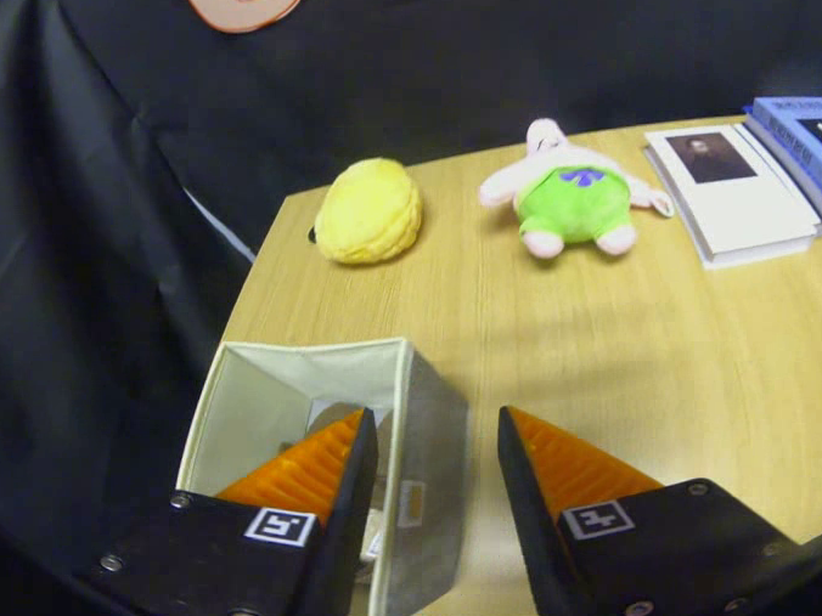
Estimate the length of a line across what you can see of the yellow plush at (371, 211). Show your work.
Actual size: about 14.0 cm
Opposite edges: (319, 211), (421, 211)
Size in pixels = 421 - 319 = 102 px
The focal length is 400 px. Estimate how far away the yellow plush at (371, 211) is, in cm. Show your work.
Distance = focal length * actual size / size in pixels = 400 * 14.0 / 102 = 54.9 cm
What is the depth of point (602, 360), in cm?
36.8
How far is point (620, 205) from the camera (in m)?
0.41
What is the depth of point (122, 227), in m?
0.70
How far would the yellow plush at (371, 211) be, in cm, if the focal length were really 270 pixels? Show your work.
Distance = focal length * actual size / size in pixels = 270 * 14.0 / 102 = 37.1 cm
